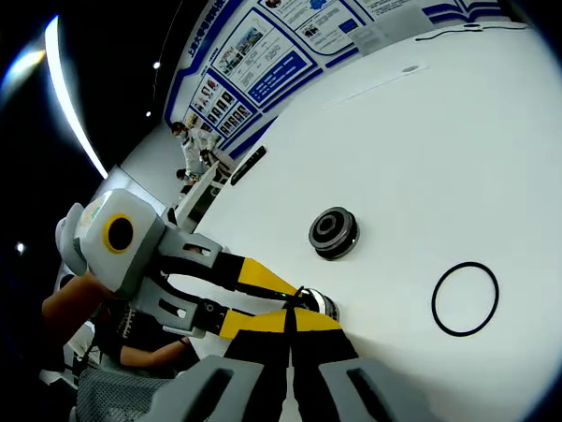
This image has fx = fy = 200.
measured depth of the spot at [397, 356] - 0.074 metres
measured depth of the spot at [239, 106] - 2.532 metres
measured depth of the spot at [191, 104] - 2.803 metres
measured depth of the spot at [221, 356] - 0.171 metres
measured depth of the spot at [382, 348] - 0.084 metres
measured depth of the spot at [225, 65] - 2.007 metres
